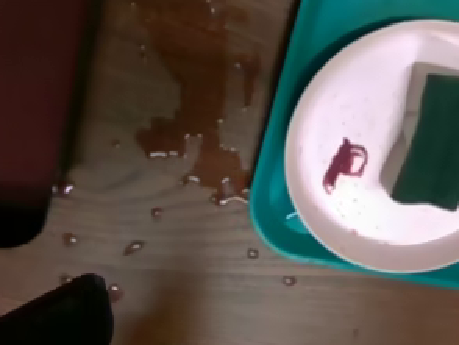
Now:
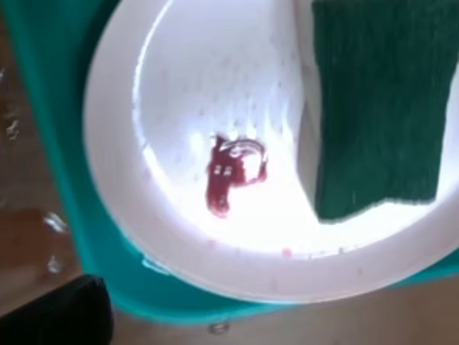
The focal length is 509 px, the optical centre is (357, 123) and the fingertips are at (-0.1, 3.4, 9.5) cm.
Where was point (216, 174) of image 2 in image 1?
[335, 163]
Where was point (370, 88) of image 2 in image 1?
[441, 127]
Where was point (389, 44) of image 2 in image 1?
[456, 106]
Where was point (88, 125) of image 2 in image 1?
[297, 107]
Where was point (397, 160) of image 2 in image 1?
[441, 178]
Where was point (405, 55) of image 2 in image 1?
out of view
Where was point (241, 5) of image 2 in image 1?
[385, 72]
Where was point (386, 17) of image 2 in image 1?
[458, 92]
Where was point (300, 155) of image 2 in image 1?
[386, 165]
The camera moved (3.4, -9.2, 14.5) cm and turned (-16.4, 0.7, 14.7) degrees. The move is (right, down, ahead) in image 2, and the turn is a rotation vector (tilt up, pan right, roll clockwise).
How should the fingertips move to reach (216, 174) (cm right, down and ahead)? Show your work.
Same point in image 1: (335, 163)
Lens distortion: small
Corrected for the turn = (335, 163) rotated by (16.4, -0.7, -14.7) degrees = (320, 23)
Shift in y = 23 − 174 = -151 px
Pixels from centre = 23 − 123 = -100 px
Depth = (focal length × move down − pixels from centre × move ahead) / shift = (509 × (-9.2) − (-100) × 14.5) / (-151) = (-4682.8 − (-1450)) / (-151) = -3232.8 / (-151) = 21.4 cm
Right of the camera = (x − centre x) × depth / focal length = (216 − 357) × 21.4 / 509 = -5.9 cm
Down from the camera = (y − centre y) × depth / focal length = (174 − 123) × 21.4 / 509 = 2.1 cm
From the fingertips = (right, down, depth) − fingertips = (-5.9, 2.1, 21.4) − (-0.1, 3.4, 9.5) = (-5.8, -1.3, 11.9) cm
Between the fingers? no
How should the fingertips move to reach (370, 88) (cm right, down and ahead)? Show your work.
Same point in image 1: (441, 127)
Lens distortion: small
Corrected for the turn = (441, 127) rotated by (16.4, -0.7, -14.7) degrees = (417, -43)
Shift in y = -43 − 88 = -131 px
Pixels from centre = -43 − 123 = -166 px
Depth = (focal length × move down − pixels from centre × move ahead) / shift = (509 × (-9.2) − (-166) × 14.5) / (-131) = (-4682.8 − (-2407)) / (-131) = -2275.8 / (-131) = 17.4 cm
Right of the camera = (x − centre x) × depth / focal length = (370 − 357) × 17.4 / 509 = 0.4 cm
Down from the camera = (y − centre y) × depth / focal length = (88 − 123) × 17.4 / 509 = -1.2 cm
From the fingertips = (right, down, depth) − fingertips = (0.4, -1.2, 17.4) − (-0.1, 3.4, 9.5) = (0.5, -4.6, 7.9) cm
Between the fingers? no
